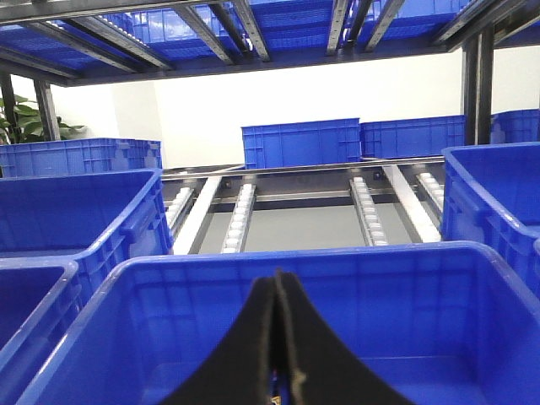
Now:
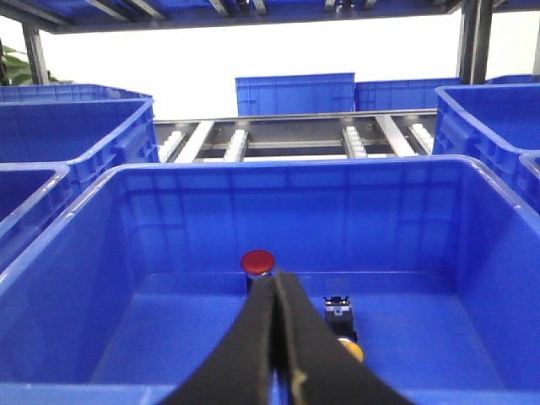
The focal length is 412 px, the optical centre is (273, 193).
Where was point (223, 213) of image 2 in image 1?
[232, 302]
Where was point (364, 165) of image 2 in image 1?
[376, 254]
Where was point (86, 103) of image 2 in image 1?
[95, 175]
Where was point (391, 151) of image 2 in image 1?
[399, 202]
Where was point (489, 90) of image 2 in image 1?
[496, 150]
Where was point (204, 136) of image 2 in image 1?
[212, 193]
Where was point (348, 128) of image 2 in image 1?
[356, 179]
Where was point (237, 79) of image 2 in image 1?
[243, 128]
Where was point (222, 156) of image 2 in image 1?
[231, 211]
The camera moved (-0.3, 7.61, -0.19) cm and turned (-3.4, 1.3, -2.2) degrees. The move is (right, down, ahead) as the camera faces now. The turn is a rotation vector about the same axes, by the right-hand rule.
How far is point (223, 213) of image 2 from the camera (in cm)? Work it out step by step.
In image 1: (232, 302)
Lens distortion: small
Corrected for the turn = (232, 302) rotated by (3.4, -1.3, 2.2) degrees = (220, 275)
Shift in y = 275 - 213 = 62 px
Pixels from centre = 275 - 193 = 82 px
Depth = (focal length × move down - pixels from centre × move ahead) / shift = (412 × 7.61 - 82 × (-0.19)) / 62 = (3135.32 - (-15.58)) / 62 = 3150.9 / 62 = 50.8 cm
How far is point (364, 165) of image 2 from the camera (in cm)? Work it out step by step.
In image 1: (376, 254)
Lens distortion: small
Corrected for the turn = (376, 254) rotated by (3.4, -1.3, 2.2) degrees = (364, 233)
Shift in y = 233 - 165 = 68 px
Pixels from centre = 233 - 193 = 40 px
Depth = (focal length × move down - pixels from centre × move ahead) / shift = (412 × 7.61 - 40 × (-0.19)) / 68 = (3135.32 - (-7.6)) / 68 = 3142.92 / 68 = 46.2 cm
